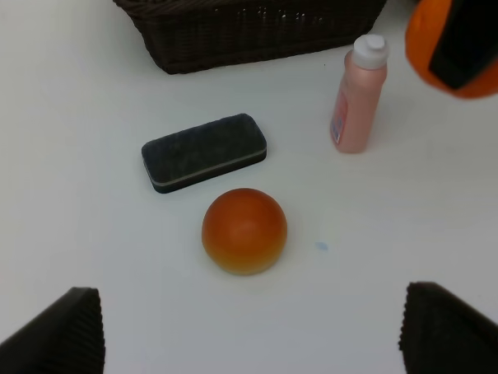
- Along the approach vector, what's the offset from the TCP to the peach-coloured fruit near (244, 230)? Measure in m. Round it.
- Roughly 0.23 meters ahead of the tips.
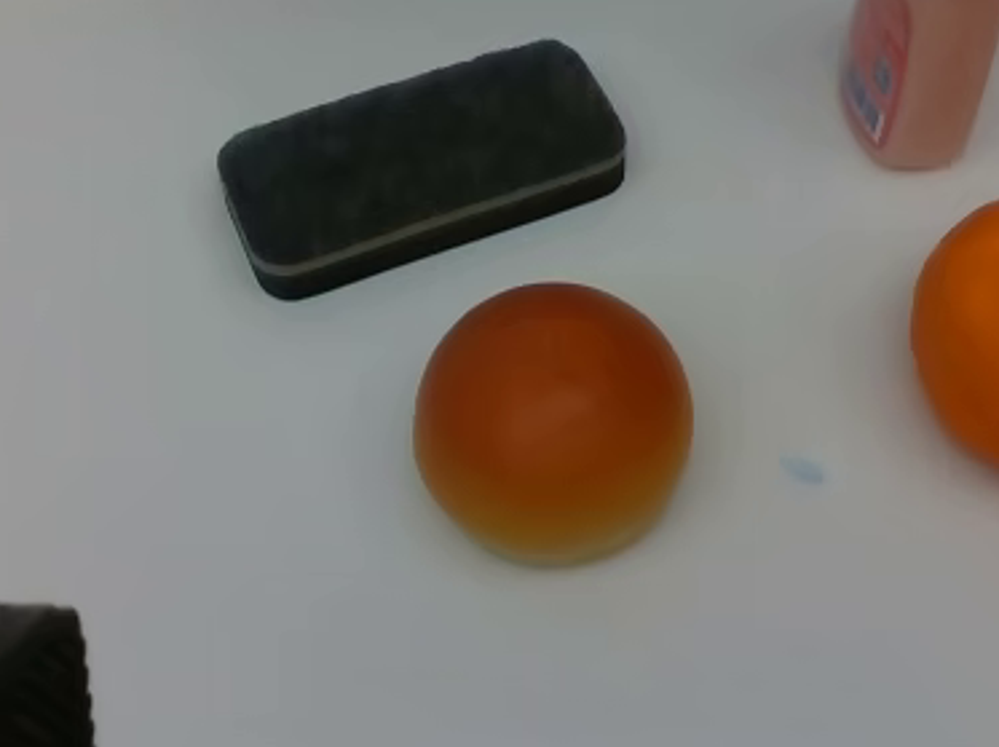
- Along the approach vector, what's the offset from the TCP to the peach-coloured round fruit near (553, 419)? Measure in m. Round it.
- Roughly 0.20 meters ahead of the tips.
